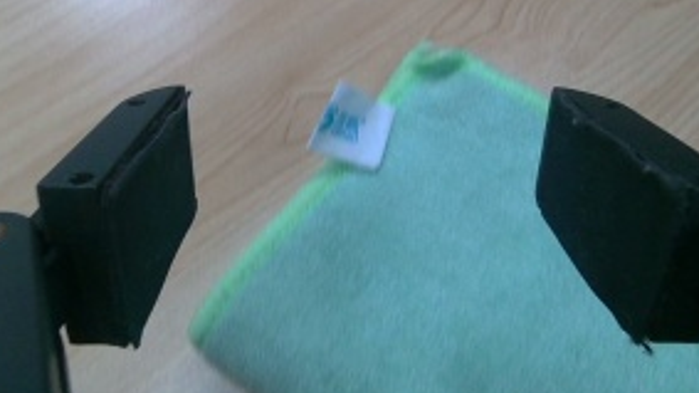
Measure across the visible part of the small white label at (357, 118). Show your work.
Real size ~ 2.1 cm
Edges: (342, 159), (366, 96)
Size in the image = sqrt((366 - 342)**2 + (159 - 96)**2) = 67 px
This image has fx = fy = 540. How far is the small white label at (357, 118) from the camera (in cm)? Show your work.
Distance = focal length * real size / size in the image = 540 * 2.1 / 67 = 16.9 cm
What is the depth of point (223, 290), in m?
0.15
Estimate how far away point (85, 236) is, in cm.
7.3
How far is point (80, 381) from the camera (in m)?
0.14
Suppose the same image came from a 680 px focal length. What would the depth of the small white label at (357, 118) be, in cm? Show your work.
Distance = focal length * real size / size in the image = 680 * 2.1 / 67 = 21.3 cm
